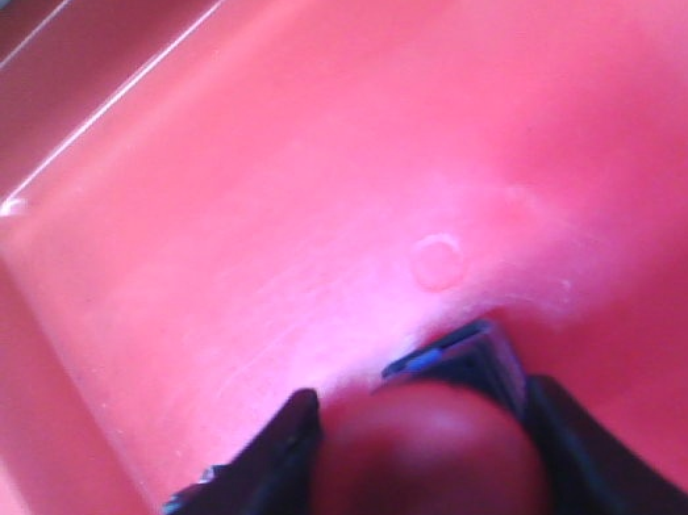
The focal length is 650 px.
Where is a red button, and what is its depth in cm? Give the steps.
Pixel: (429, 482)
Endpoints: (312, 484), (546, 484)
Size in pixels = 546 - 312 = 234 px
True size ≈ 2.9 cm
Distance = focal length * true size / size in pixels = 650 * 2.9 / 234 = 8.1 cm
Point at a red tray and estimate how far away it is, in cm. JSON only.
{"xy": [263, 193], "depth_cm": 19.4}
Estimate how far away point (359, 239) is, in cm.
18.6
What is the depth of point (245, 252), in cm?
19.4
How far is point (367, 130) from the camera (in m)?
0.188
